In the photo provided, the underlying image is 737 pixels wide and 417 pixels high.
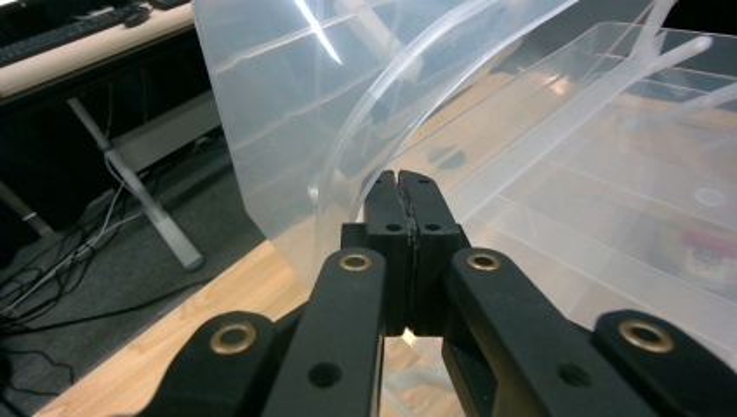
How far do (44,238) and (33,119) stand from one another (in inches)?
20.50

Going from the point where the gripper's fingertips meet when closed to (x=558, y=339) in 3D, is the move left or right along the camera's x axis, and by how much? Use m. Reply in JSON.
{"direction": "right", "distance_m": 0.018}

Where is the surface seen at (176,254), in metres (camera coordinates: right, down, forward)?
(-0.694, 0.171, 1.367)

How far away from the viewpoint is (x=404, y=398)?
0.910ft

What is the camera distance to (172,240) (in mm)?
1428

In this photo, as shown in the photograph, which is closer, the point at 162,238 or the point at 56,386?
the point at 56,386

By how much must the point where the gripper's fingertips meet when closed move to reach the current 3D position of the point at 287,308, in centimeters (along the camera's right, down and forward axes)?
(-8.7, 9.1, 25.2)

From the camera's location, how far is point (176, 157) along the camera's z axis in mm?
1891

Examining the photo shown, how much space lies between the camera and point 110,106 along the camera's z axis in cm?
146.9

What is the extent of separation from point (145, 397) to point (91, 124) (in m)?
1.22

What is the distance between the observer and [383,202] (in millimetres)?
103

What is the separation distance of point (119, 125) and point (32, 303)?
0.73m

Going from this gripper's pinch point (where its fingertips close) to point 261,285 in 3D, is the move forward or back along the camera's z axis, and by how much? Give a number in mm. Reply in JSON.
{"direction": "forward", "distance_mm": 279}

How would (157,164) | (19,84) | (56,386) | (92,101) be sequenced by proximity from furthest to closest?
(157,164)
(92,101)
(56,386)
(19,84)

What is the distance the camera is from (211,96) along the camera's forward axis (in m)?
1.55

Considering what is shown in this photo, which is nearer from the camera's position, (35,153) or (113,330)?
(113,330)

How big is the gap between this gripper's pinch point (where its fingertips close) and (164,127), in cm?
157.9

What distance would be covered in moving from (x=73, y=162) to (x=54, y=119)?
0.21 metres

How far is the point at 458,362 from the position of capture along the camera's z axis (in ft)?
0.26

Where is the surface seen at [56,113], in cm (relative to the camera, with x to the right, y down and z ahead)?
(-118.9, -36.1, 143.0)

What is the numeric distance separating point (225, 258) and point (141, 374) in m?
1.07

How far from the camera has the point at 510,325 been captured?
59mm

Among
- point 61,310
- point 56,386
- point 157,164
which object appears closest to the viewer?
point 56,386

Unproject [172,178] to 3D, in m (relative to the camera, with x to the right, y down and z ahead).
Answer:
(-0.938, -0.144, 1.816)

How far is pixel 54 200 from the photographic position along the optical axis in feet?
5.17

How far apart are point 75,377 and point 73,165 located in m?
0.93

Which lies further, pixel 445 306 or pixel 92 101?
pixel 92 101
